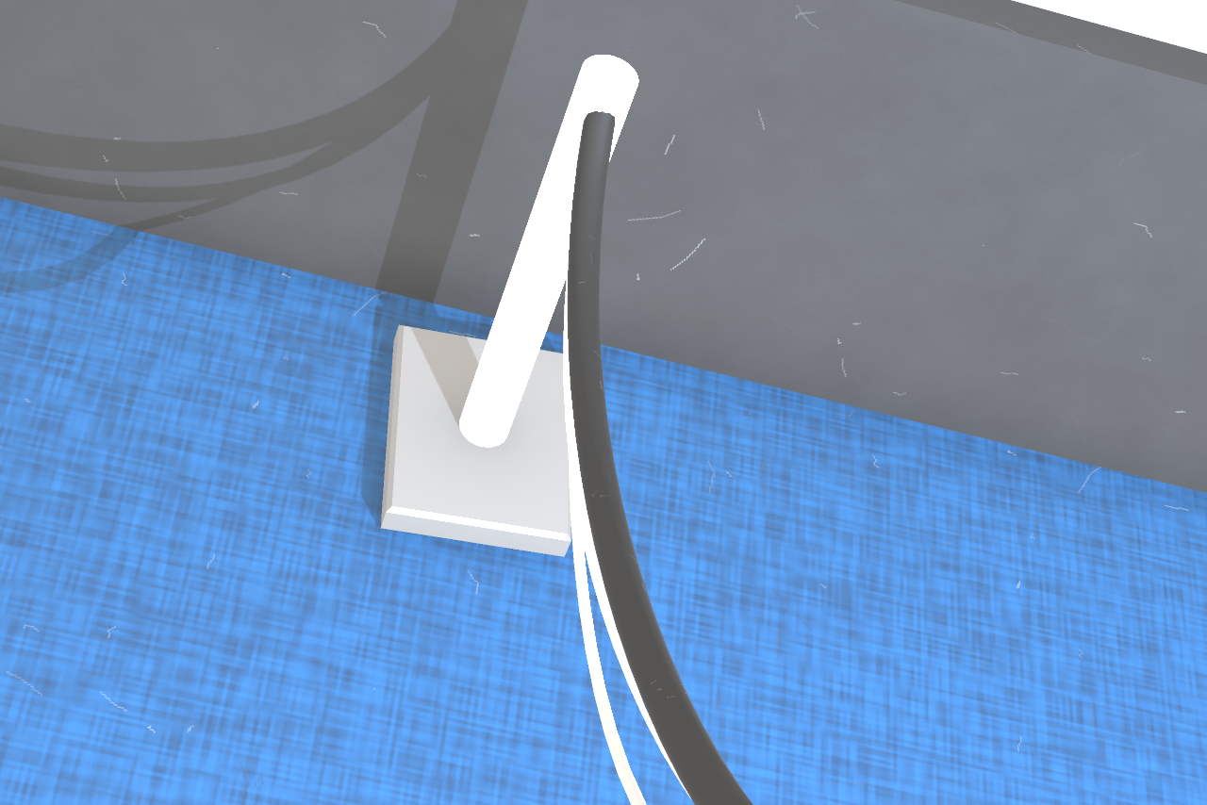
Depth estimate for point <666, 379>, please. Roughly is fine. 1065 millimeters
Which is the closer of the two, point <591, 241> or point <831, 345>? Point <591, 241>
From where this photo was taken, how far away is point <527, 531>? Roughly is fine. 970 millimeters
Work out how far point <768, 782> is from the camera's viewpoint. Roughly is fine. 939 millimeters
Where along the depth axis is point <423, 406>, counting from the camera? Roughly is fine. 997 millimeters
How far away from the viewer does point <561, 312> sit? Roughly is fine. 1055 millimeters
